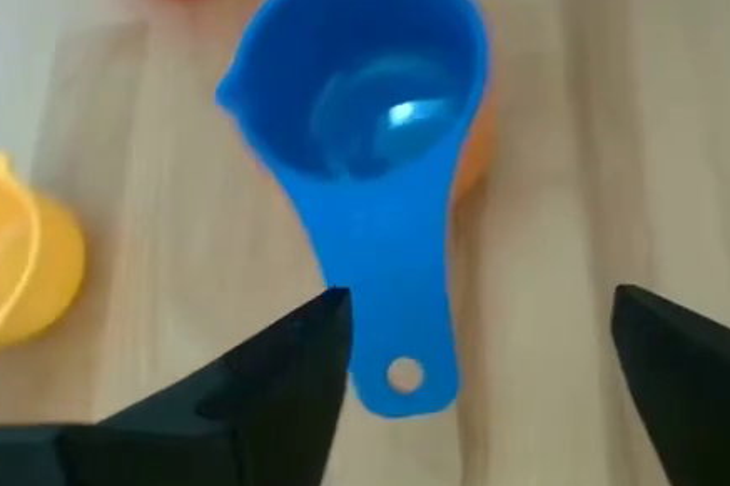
how much sideways and how much vertical for the gripper to target the blue plastic measuring cup at pixel x=366, y=119
Answer:
left by 3.6cm, up by 2.3cm
From this vantage point, how far off is the blue plastic measuring cup at pixel x=366, y=119?
Answer:
~20.4cm
